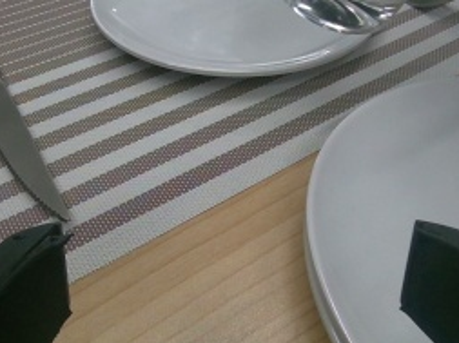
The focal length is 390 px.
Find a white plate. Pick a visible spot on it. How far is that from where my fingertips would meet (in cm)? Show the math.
Where the fingertips would meet: pixel (227, 243), depth ~ 11.4 cm
White plate: pixel (202, 37), depth ~ 26.5 cm
Ahead = object depth - fingertip depth = 26.5 - 11.4 = 15.1 cm
Right of the fingertips ~ -0.4 cm
Down from the fingertips ~ -12.9 cm
Straight-line distance = sqrt(ahead**2 + right**2 + down**2) = sqrt(15.1**2 + (-0.4)**2 + (-12.9)**2) = 19.9 cm
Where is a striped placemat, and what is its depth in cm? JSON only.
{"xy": [158, 138], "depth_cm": 21.3}
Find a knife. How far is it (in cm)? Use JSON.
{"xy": [6, 129], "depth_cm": 21.4}
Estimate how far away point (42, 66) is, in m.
0.256
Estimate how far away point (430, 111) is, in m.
0.196
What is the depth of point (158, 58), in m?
0.227
